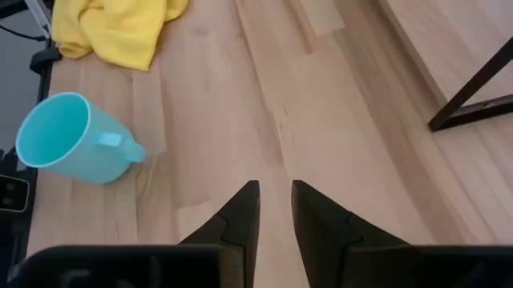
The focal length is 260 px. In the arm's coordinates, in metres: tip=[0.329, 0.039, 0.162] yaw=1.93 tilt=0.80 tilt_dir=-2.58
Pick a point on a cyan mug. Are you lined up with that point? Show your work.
Cyan mug: pixel (81, 145)
Spot straight below the gripper: (300, 232)
Error right in the image ~ -0.201 m
Error up in the image ~ 0.074 m
Image right, in the arm's axes = (cos(yaw), sin(yaw)) = (cos(1.93), sin(1.93)) = (-0.352, 0.936)
Image up, in the arm's axes = (-sin(yaw), cos(yaw)) = (-0.936, -0.352)
Move = error right * image right + error up * image up = -0.201 * (-0.352, 0.936) + 0.074 * (-0.936, -0.352) = (0.001, -0.214) m
New position = tip + move = (0.329, 0.039) + (0.001, -0.214) = (0.330, -0.175) m
Distance to move = sqrt(0.001**2 + (-0.214)**2) = 0.214 m
Lined up (within 0.02 m)? 0.214 >= 0.02, so no
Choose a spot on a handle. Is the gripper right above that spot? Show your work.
Handle: pixel (113, 140)
Spot straight below the gripper: (300, 232)
Error right in the image ~ -0.175 m
Error up in the image ~ 0.082 m
Image right, in the arm's axes = (cos(yaw), sin(yaw)) = (cos(1.93), sin(1.93)) = (-0.352, 0.936)
Image up, in the arm's axes = (-sin(yaw), cos(yaw)) = (-0.936, -0.352)
Move = error right * image right + error up * image up = -0.175 * (-0.352, 0.936) + 0.082 * (-0.936, -0.352) = (-0.015, -0.193) m
New position = tip + move = (0.329, 0.039) + (-0.015, -0.193) = (0.314, -0.154) m
Distance to move = sqrt((-0.015)**2 + (-0.193)**2) = 0.194 m
Lined up (within 0.02 m)? 0.194 >= 0.02, so no
